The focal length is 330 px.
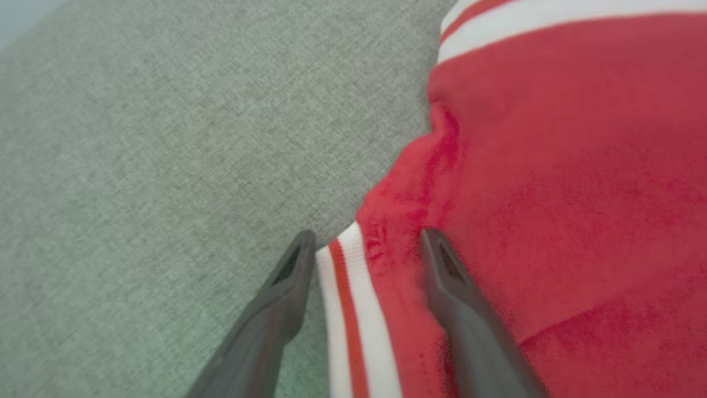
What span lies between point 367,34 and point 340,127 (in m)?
0.039

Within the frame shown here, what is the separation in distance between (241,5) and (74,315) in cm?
12.6

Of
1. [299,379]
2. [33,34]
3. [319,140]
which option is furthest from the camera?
[33,34]

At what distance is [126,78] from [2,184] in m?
0.060

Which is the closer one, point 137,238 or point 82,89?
point 137,238

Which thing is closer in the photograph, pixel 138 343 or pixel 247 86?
pixel 138 343

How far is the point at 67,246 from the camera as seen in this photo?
111 millimetres

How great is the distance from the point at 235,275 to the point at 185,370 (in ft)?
0.106

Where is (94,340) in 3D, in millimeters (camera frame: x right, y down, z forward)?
(-83, 45, 101)

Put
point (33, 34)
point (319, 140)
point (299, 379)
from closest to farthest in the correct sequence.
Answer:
point (299, 379)
point (319, 140)
point (33, 34)

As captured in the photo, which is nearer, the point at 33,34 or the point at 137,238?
the point at 137,238

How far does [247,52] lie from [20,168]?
94 mm

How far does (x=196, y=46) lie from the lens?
13.0cm

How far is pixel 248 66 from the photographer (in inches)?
4.93

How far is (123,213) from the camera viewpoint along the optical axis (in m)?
0.112

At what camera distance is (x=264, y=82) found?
0.123 metres

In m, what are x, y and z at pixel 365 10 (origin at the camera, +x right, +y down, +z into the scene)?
(0.005, -0.071, 0.129)

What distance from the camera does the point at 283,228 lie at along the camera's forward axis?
0.350 feet

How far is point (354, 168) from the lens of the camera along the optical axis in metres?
0.111

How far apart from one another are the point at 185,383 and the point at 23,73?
14.2 centimetres

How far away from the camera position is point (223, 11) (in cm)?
13.5

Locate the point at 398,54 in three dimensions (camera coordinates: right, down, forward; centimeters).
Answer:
(1.6, -5.2, 12.3)

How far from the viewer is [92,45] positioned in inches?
5.38
